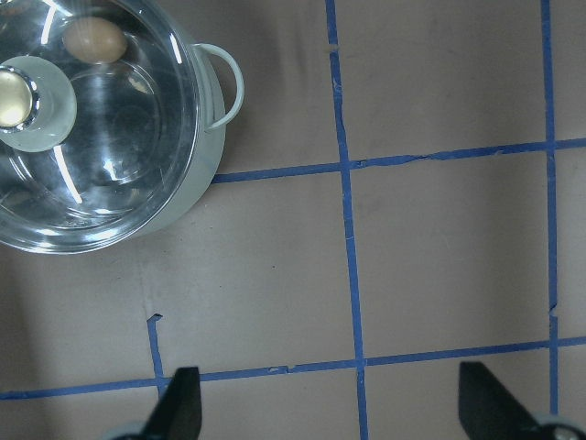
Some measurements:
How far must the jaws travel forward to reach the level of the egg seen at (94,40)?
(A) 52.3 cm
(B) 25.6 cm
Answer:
B
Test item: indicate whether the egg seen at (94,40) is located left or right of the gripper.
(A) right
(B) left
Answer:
B
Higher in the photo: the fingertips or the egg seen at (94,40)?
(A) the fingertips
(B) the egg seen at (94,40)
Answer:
B
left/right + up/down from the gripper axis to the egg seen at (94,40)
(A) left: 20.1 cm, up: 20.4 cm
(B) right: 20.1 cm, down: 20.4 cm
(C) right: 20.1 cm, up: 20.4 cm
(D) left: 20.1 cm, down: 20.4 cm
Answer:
A
